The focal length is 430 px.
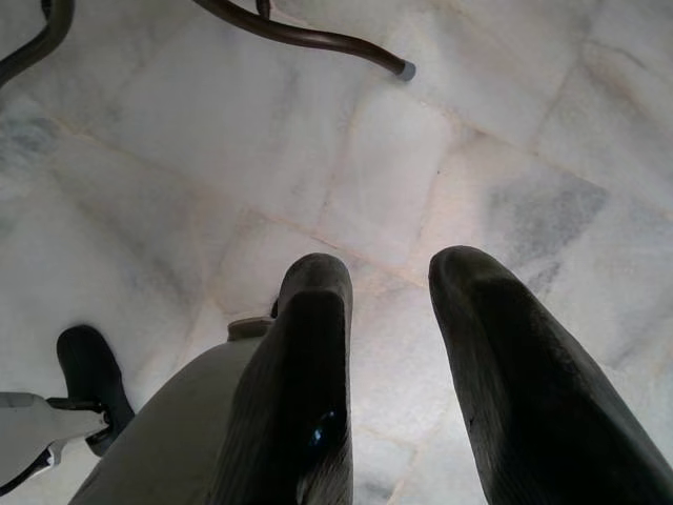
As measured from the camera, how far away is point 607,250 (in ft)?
2.189

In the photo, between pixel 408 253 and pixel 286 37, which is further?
pixel 408 253

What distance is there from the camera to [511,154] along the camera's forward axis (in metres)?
0.662

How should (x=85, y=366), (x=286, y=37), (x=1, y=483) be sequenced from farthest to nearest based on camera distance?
(x=85, y=366) → (x=286, y=37) → (x=1, y=483)

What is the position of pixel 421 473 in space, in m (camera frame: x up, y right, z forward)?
(-0.344, 0.128, 0.653)

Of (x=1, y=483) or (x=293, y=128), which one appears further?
(x=293, y=128)

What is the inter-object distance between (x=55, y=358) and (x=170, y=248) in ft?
0.778

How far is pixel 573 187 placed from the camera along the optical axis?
2.182 feet

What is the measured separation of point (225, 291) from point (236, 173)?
0.594 feet

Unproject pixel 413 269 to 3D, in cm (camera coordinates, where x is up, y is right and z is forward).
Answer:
(-3.0, 11.6, 65.4)

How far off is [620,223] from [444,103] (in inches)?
13.28

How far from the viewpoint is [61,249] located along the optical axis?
2.082ft

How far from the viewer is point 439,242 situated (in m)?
0.656

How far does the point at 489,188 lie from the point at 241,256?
397 millimetres

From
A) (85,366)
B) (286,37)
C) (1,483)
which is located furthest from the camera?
(85,366)

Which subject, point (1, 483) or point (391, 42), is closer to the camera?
point (1, 483)

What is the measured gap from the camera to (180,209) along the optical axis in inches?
25.20

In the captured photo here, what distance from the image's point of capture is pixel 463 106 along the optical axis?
0.660 m

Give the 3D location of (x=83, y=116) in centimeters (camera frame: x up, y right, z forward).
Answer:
(20.4, -38.6, 63.8)

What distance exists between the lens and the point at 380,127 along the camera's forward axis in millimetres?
653

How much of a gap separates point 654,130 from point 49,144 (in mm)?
937

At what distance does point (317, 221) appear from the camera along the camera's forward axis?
64.9 cm

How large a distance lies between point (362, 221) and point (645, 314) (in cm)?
47.3
